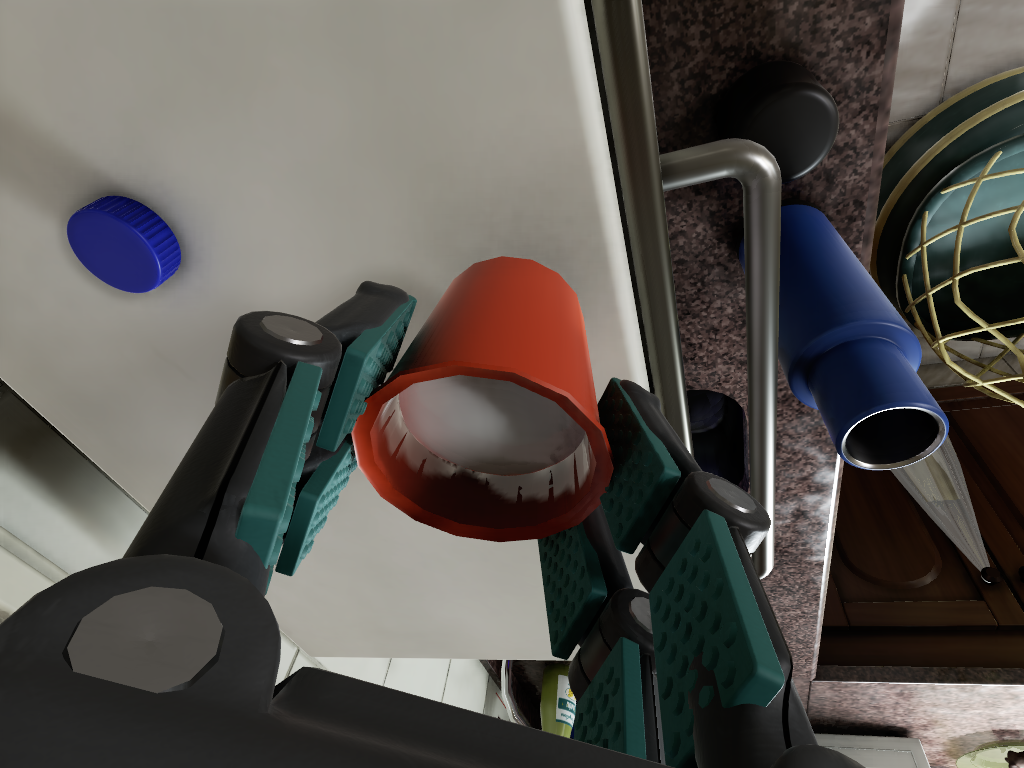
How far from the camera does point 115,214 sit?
179mm

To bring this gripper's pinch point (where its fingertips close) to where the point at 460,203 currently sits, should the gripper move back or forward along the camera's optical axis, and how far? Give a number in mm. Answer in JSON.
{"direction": "forward", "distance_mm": 45}

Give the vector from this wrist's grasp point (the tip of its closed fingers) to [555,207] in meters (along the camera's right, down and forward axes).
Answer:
(0.022, -0.072, 0.042)

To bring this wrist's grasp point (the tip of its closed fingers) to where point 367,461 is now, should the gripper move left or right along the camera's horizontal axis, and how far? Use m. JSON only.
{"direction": "left", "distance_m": 0.025}

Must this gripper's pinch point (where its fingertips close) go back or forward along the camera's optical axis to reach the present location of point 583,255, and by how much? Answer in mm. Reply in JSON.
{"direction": "forward", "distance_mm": 51}

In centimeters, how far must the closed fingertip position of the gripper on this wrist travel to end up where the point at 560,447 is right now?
2.1

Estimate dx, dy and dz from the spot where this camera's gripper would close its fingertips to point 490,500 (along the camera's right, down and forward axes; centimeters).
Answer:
(0.3, 1.4, 1.1)

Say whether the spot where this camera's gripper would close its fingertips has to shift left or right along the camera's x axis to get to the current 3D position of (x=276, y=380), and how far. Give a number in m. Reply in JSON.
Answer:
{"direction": "left", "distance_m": 0.023}

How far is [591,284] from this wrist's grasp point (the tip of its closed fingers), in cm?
8.4

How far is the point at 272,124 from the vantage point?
0.540 ft

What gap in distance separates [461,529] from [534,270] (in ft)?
0.227

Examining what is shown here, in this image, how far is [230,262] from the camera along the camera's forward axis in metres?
0.199

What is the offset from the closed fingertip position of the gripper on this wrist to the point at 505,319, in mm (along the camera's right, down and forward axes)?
(7, -30, -11)

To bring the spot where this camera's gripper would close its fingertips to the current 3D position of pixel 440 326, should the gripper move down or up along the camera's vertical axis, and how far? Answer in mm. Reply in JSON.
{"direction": "up", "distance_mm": 29}

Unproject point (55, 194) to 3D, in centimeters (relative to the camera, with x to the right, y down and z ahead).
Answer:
(-16.2, -6.7, 19.1)

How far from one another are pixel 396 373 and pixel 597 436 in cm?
4.4

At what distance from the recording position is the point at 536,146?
15.9cm

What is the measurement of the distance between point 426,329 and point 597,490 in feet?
0.176

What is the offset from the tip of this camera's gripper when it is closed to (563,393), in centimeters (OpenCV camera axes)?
(1.8, -1.4, -2.8)

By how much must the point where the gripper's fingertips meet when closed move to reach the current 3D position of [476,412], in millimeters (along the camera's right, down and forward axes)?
(0, -9, 1)
